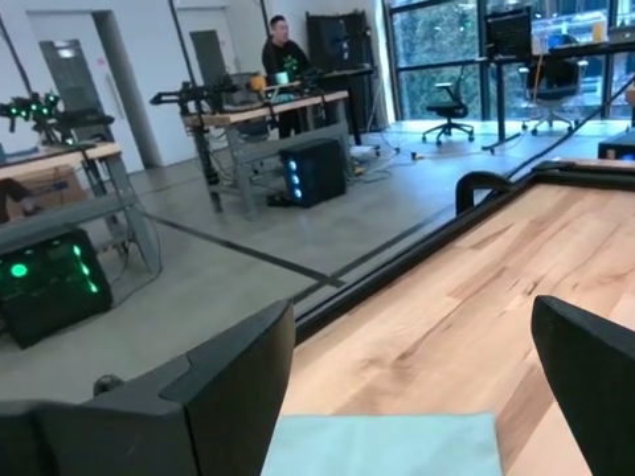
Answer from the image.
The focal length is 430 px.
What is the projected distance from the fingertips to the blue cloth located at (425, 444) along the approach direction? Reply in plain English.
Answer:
12.9 centimetres in the pointing direction.
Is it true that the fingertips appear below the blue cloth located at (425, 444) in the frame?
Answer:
No.
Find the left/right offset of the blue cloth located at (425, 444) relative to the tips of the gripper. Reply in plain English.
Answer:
Probably 2.5 centimetres to the right.
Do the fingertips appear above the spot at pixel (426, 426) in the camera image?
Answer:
Yes.
